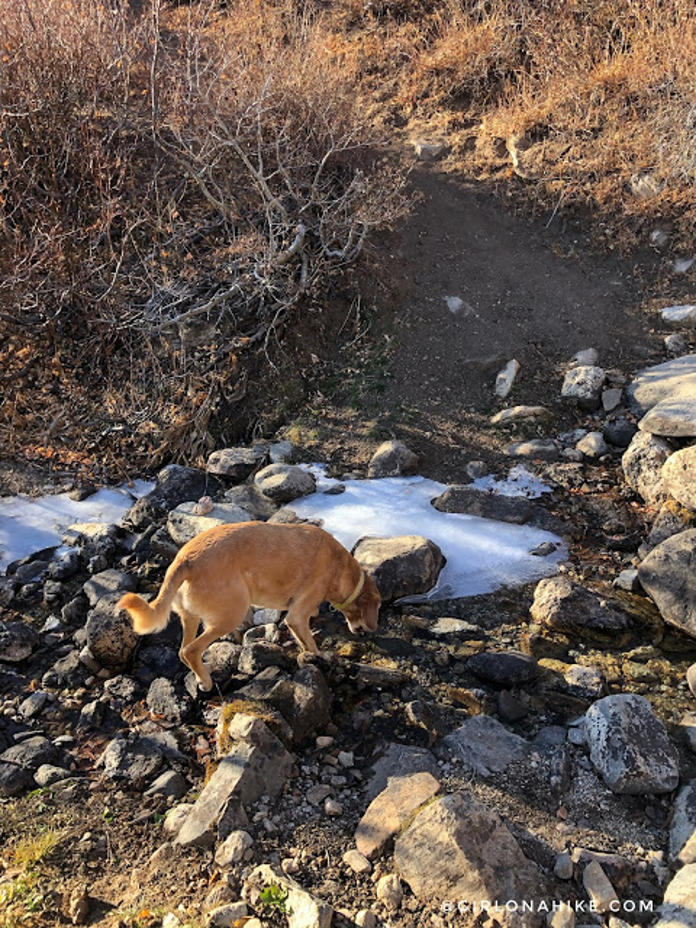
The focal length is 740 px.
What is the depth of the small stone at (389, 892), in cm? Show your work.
Endpoints: (389, 873), (390, 910)
True span ~ 17.9 cm
Span in the image = sqrt((390 - 389)**2 + (910 - 873)**2) = 37 px
Depth = focal length * true span / span in the image = 740 * 17.9 / 37 = 358.0 cm
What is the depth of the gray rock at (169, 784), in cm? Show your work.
Endpoints: (144, 791), (187, 791)
True span ~ 25.5 cm
Span in the image = 187 - 144 = 43 px
Depth = focal length * true span / span in the image = 740 * 25.5 / 43 = 438.8 cm
